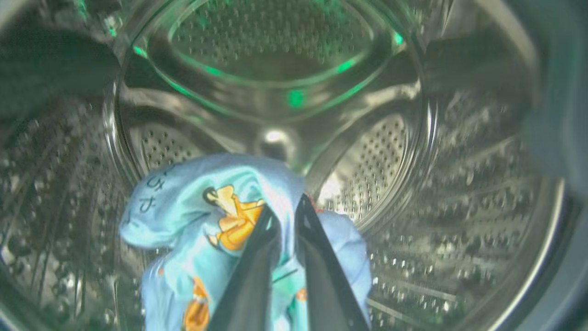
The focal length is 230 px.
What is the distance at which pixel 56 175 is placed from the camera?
7.20 inches

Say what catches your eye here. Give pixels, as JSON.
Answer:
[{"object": "steel perforated drum", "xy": [275, 37]}]
